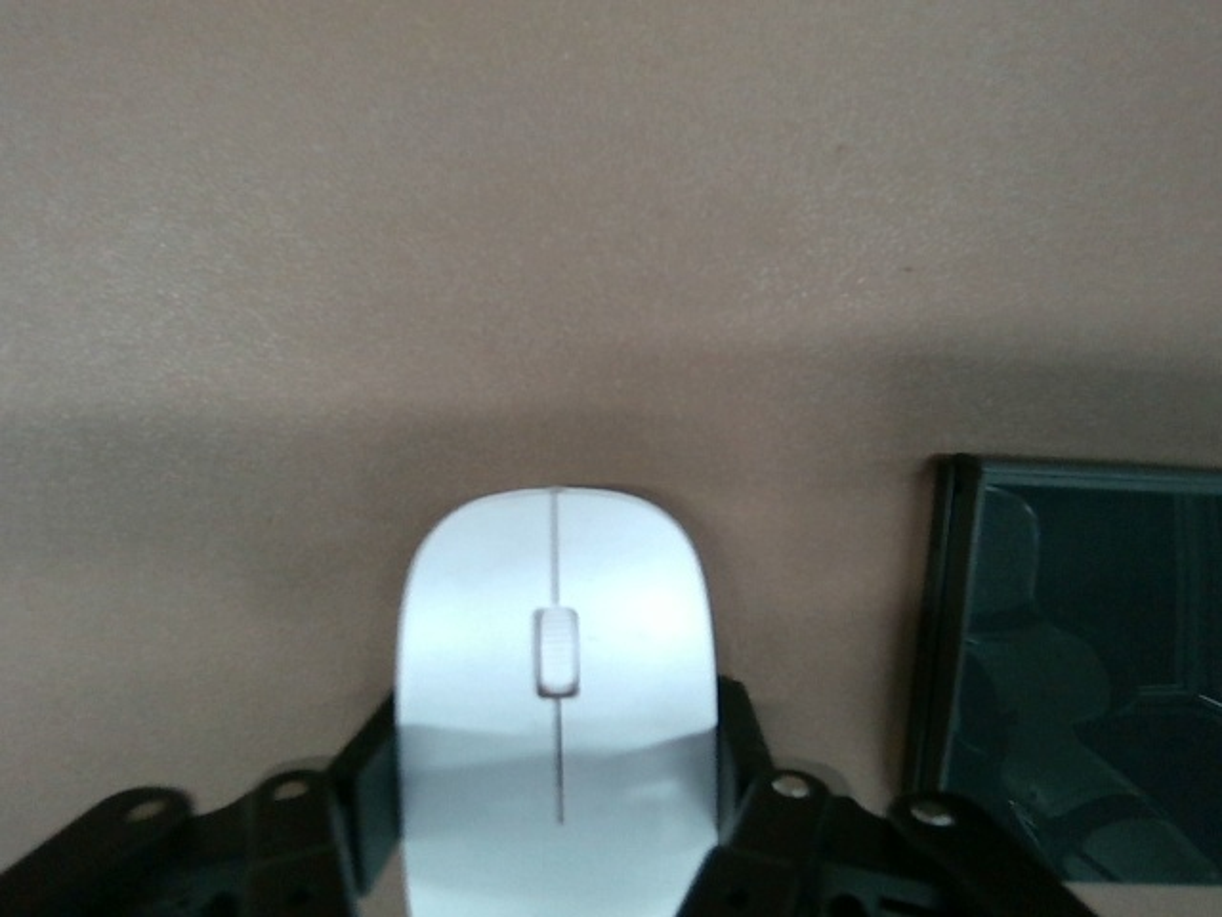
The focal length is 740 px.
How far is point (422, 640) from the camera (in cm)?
13.1
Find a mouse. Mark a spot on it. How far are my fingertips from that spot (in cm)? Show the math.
Where the fingertips would meet: at (570, 746), depth ≈ 16.4 cm
Mouse: at (558, 663), depth ≈ 13.1 cm
Ahead = object depth - fingertip depth = 13.1 - 16.4 = -3.3 cm
Right of the fingertips ≈ 0.0 cm
Down from the fingertips ≈ -2.7 cm
Straight-line distance = √(ahead² + right² + down²) = √((-3.3)² + 0.0² + (-2.7)²) = 4.3 cm
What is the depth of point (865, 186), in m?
0.138
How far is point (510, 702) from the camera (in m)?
0.130
